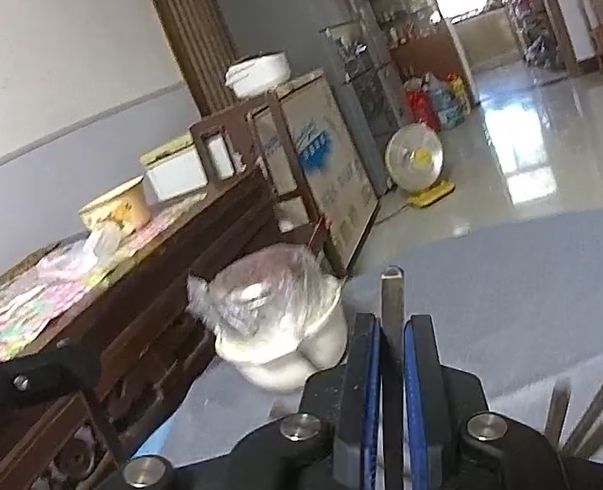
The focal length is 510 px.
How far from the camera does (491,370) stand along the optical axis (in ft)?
1.685

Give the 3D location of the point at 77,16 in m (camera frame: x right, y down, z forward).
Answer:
(-1.064, -0.991, 1.979)

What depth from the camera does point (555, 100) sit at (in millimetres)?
3510

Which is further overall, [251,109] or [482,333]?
[251,109]

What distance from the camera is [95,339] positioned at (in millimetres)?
671

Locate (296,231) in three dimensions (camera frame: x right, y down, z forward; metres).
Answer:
(-0.016, -0.045, 1.746)

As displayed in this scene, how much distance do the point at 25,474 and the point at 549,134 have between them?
10.540 feet

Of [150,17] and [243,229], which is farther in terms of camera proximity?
[150,17]

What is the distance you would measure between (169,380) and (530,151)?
2696 mm

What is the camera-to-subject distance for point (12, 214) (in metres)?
1.588

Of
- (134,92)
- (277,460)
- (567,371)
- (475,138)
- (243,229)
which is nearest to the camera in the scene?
(277,460)

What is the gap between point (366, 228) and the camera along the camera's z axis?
2786 mm

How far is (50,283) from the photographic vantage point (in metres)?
0.857

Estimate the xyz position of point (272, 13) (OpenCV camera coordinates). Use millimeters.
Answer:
(-213, -1384, 2843)

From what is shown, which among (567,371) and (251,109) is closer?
(567,371)

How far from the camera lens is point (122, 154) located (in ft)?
6.984

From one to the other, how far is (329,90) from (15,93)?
1697 mm

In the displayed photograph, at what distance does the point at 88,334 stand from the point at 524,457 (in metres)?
0.684

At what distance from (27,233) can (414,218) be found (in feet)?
6.178

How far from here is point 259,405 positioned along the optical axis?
65.0cm

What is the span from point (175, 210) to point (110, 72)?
147.2cm

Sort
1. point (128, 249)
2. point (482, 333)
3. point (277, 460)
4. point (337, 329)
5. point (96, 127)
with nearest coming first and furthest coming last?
1. point (277, 460)
2. point (482, 333)
3. point (337, 329)
4. point (128, 249)
5. point (96, 127)

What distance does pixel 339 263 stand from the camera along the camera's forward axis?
74.28 inches
